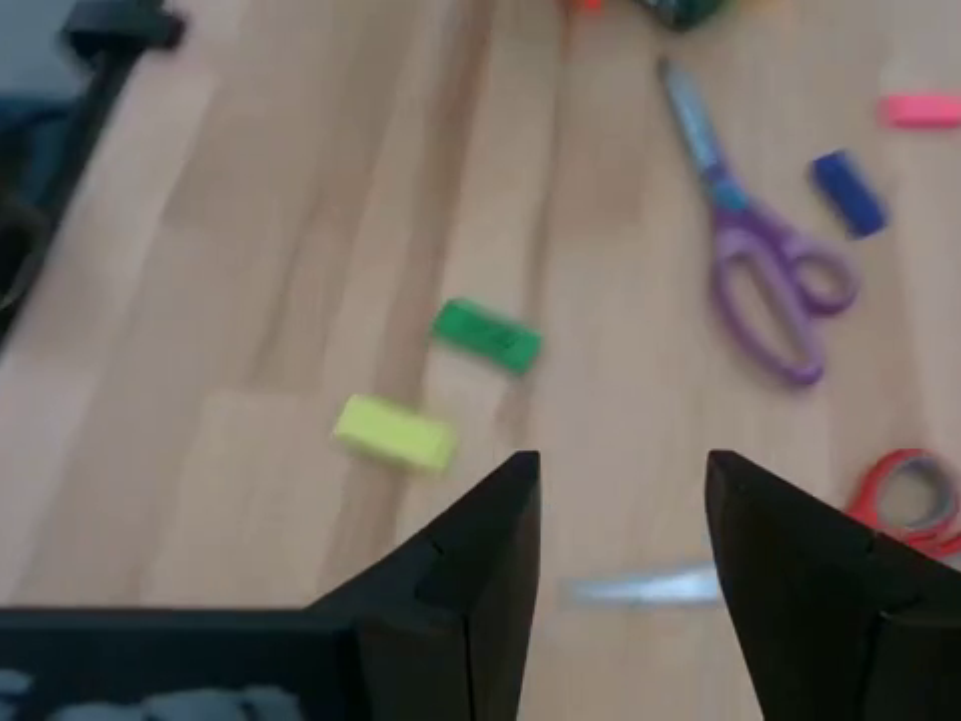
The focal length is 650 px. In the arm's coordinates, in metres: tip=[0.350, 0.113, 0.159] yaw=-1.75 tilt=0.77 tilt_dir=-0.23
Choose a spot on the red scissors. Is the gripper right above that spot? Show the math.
Red scissors: at (927, 515)
Spot straight below the gripper: (564, 576)
Offset right in the picture ≈ 0.161 m
Offset up in the picture ≈ 0.026 m
Picture right, in the arm's axes = (cos(yaw), sin(yaw)) = (cos(-1.75), sin(-1.75)) = (-0.178, -0.984)
Picture up, in the arm's axes = (-sin(yaw), cos(yaw)) = (0.984, -0.178)
Move = offset right × picture right + offset up × picture up = 0.161 × (-0.178, -0.984) + 0.026 × (0.984, -0.178) = (-0.003, -0.163) m
Goal = tip + move = (0.350, 0.113) + (-0.003, -0.163) = (0.347, -0.050) m
Distance to move = √((-0.003)² + (-0.163)²) = 0.163 m
Lined up (within 0.02 m)? 0.163 ≥ 0.02, so no
